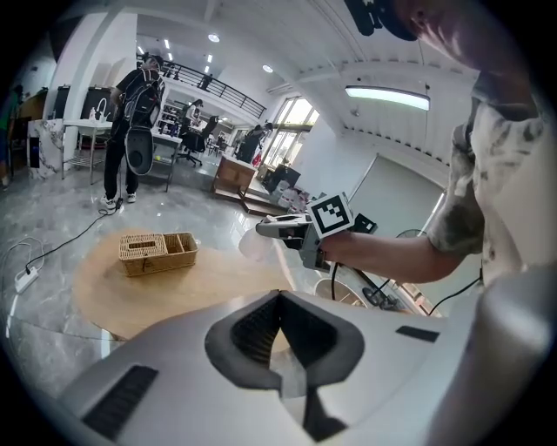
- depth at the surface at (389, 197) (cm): 240.1
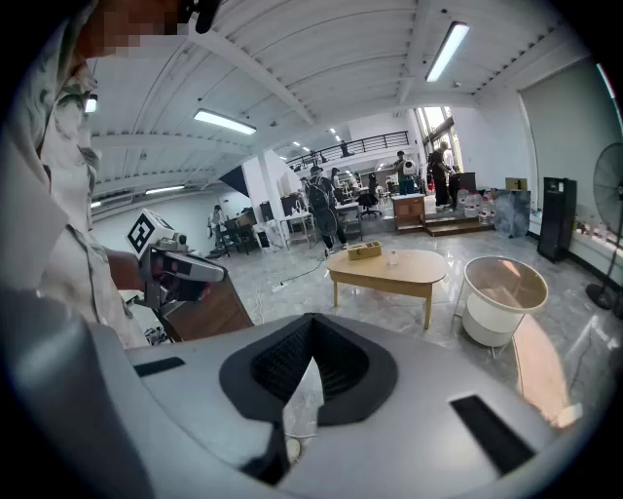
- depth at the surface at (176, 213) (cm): 421.6
